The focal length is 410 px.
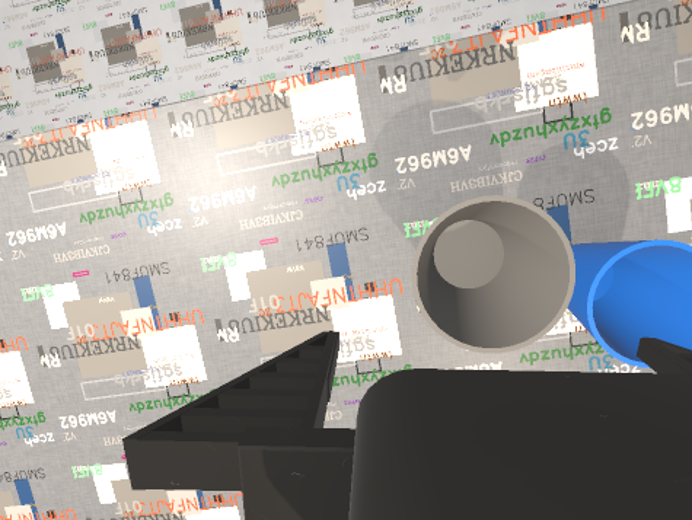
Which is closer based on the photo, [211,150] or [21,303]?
[211,150]

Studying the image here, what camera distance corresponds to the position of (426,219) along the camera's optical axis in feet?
1.079

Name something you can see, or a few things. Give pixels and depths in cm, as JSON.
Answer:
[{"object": "cup", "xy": [493, 274], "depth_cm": 32.1}]

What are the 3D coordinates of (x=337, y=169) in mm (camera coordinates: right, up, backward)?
(-6, 74, -337)

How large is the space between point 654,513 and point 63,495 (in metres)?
0.541

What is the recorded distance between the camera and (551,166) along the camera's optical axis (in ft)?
1.005

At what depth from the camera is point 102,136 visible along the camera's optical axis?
369 mm

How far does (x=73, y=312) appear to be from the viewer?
1.304 feet

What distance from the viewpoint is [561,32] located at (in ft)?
0.963

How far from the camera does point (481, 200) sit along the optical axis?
0.215 metres

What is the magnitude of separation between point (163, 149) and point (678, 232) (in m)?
0.422

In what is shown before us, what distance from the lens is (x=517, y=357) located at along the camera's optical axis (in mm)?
329

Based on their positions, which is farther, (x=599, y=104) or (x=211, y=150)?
(x=211, y=150)

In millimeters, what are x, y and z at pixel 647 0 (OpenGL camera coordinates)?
(219, 188, -281)

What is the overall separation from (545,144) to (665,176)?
0.093 m

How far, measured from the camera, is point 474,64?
12.11 inches

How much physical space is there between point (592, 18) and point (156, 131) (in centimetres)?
35.6
